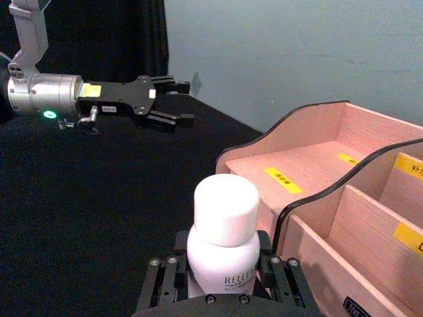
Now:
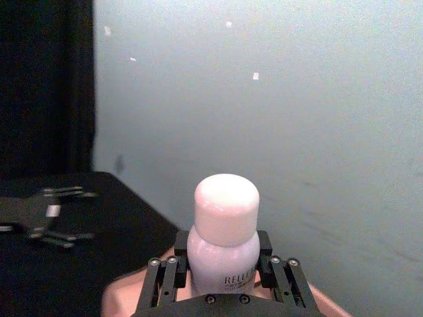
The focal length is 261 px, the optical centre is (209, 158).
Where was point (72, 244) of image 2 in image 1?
[175, 123]
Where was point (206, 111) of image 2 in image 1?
out of view
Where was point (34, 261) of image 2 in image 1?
[137, 157]
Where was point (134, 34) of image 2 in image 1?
out of view
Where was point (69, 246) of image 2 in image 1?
[172, 123]
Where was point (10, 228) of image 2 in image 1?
[116, 108]
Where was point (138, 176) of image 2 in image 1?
[217, 90]
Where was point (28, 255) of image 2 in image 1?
[130, 153]
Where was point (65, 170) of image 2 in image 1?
hidden
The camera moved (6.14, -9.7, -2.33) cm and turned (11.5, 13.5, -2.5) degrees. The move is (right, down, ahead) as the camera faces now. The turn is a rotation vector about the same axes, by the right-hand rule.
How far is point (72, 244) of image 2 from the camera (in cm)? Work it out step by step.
Match in image 1: (175, 123)
Lens distortion: small
Corrected for the turn = (175, 123) rotated by (-11.5, -13.5, 2.5) degrees = (110, 172)
Shift in y = 172 - 244 = -72 px
Pixels from centre = 172 - 158 = 14 px
Depth = (focal length * move down - pixels from centre * move ahead) / shift = (261 * (-9.7) - 14 * (-2.33)) / (-72) = (-2531.7 - (-32.62)) / (-72) = -2499.08 / (-72) = 34.7 cm
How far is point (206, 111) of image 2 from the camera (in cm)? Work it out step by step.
Match in image 1: out of view, so can't triangulate
Depth by eye ≈ 52.4 cm
